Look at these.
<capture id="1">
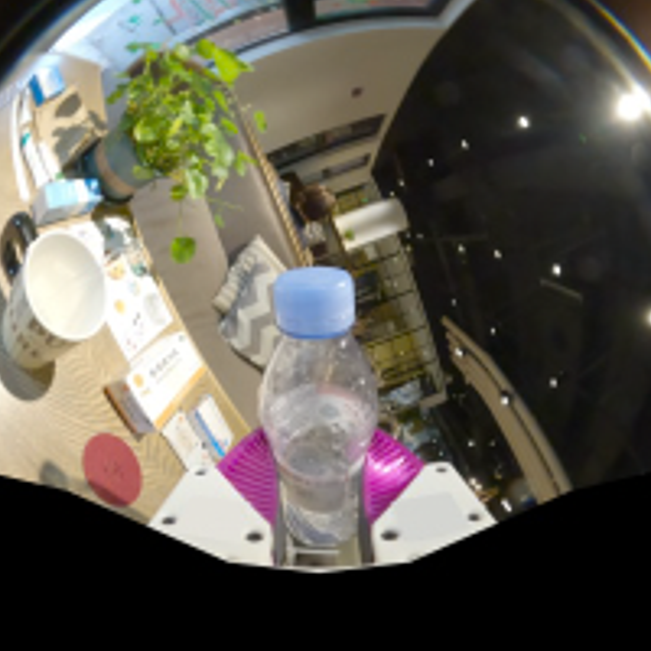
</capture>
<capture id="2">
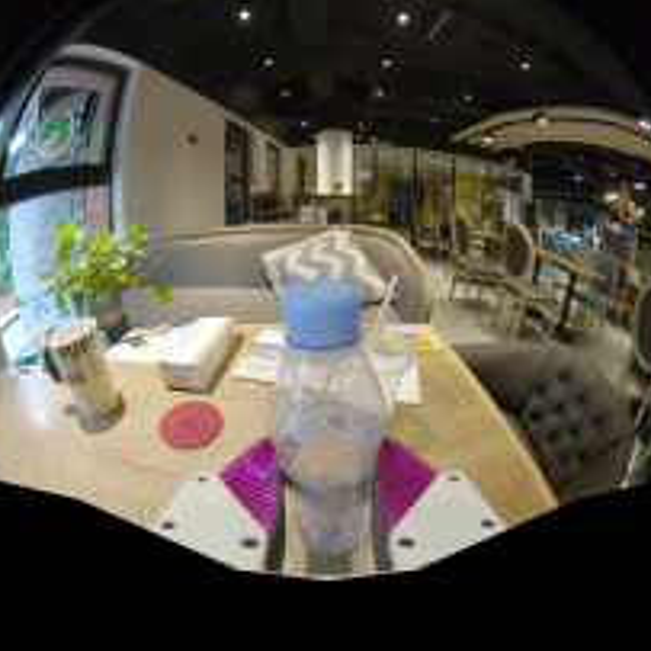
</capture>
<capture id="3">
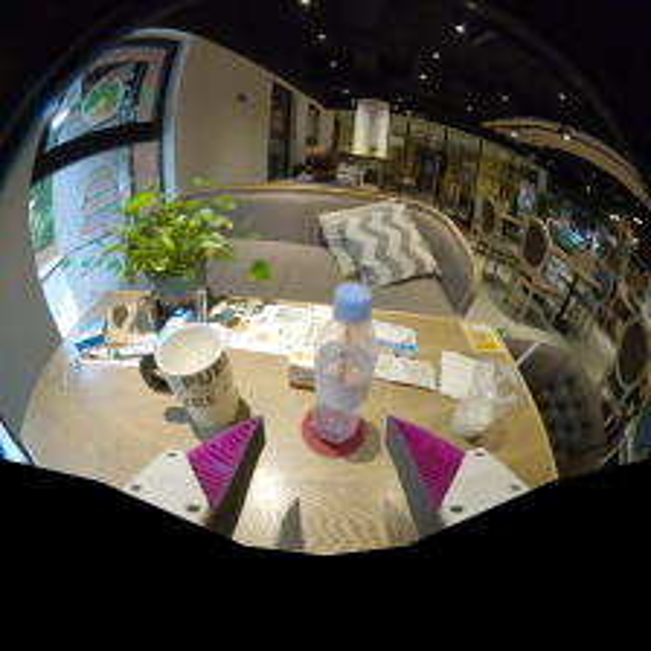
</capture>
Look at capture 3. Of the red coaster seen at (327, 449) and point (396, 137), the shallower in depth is the red coaster seen at (327, 449).
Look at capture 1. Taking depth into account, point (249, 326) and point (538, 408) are 3.86 m apart.
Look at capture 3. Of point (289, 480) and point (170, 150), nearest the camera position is point (289, 480).
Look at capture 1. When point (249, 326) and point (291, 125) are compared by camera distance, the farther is point (291, 125).
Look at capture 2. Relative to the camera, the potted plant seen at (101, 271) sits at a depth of 0.45 m.
